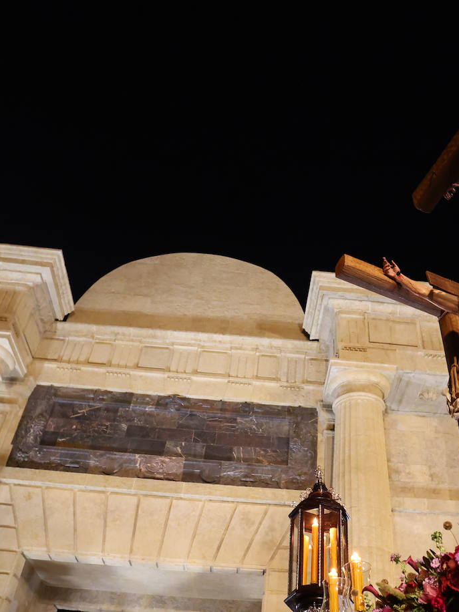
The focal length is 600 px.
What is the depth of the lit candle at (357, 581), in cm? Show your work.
Edges: (355, 552), (360, 611)
Physical size ≈ 37.0 cm
Apparent size = √((360 - 355)² + (611 - 552)²) = 59 px
Depth = focal length · physical size / apparent size = 600 · 37.0 / 59 = 376.3 cm
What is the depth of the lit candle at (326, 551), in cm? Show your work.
Edges: (326, 531), (324, 577)
Physical size ≈ 37.8 cm
Apparent size = √((326 - 324)² + (577 - 531)²) = 46 px
Depth = focal length · physical size / apparent size = 600 · 37.8 / 46 = 493.0 cm
